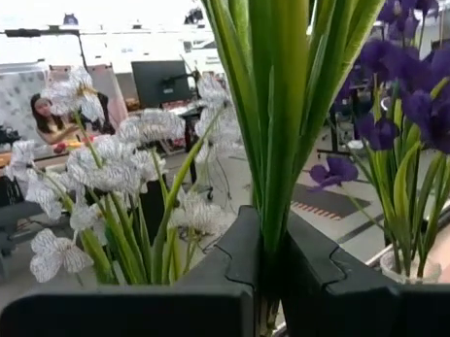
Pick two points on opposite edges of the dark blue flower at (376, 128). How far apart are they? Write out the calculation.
True span: about 2.4 cm
Edge pixels: (365, 114), (392, 147)
Span in the image = sqrt((392 - 365)^2 + (147 - 114)^2) = 43 px
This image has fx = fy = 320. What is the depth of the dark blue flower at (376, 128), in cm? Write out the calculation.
Depth = focal length * true span / span in the image = 320 * 2.4 / 43 = 17.9 cm
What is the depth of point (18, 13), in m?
3.659
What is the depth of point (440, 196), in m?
0.206
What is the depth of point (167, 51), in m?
4.556
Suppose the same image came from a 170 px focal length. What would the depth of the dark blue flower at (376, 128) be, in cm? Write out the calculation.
Depth = focal length * true span / span in the image = 170 * 2.4 / 43 = 9.5 cm
